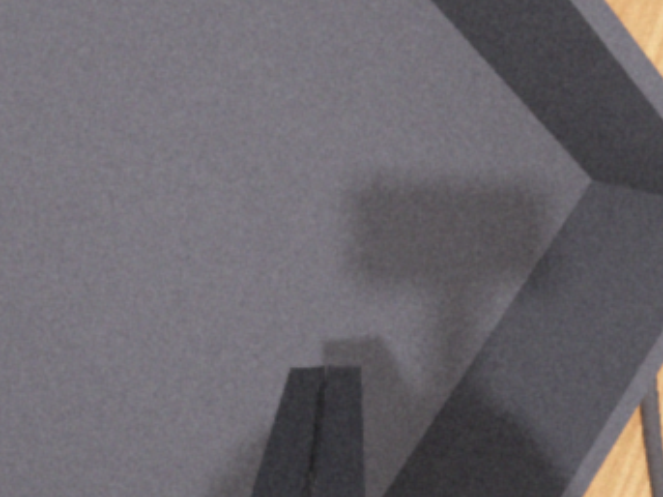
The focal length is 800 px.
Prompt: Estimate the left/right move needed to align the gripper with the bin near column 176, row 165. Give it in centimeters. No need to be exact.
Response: left by 4 cm

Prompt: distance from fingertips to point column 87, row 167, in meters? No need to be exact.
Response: 0.07 m

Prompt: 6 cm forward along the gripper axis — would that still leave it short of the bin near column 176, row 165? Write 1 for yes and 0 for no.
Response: 0

